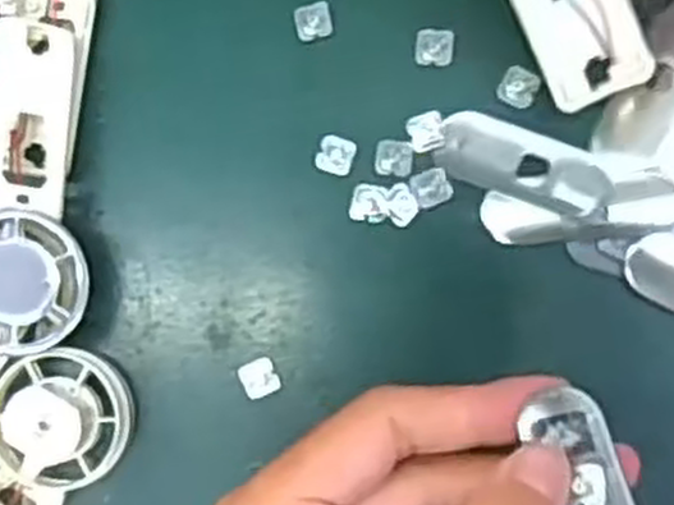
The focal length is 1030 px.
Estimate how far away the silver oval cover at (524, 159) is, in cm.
28.3
